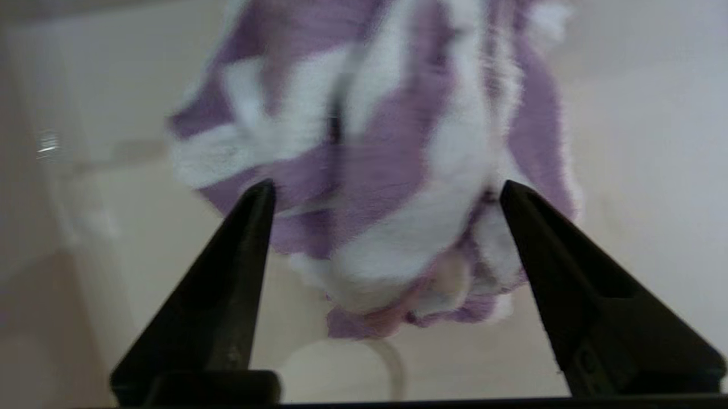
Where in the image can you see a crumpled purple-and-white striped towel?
(387, 171)

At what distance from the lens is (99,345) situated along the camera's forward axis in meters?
0.192

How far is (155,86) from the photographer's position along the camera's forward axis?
173mm

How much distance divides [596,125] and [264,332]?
0.203 meters

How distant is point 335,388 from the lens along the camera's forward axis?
19.7cm

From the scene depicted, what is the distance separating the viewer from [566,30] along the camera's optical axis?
0.573 feet

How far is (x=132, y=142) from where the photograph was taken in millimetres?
177

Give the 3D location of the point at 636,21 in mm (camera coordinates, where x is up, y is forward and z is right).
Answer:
(89, 174, 130)

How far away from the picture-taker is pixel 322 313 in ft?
0.663

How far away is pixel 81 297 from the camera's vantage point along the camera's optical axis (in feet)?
0.617

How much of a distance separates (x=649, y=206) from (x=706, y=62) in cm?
7.4

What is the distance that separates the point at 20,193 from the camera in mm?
180

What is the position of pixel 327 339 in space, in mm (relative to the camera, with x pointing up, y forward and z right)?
(-73, 200, -21)

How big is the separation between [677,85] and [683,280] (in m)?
0.100
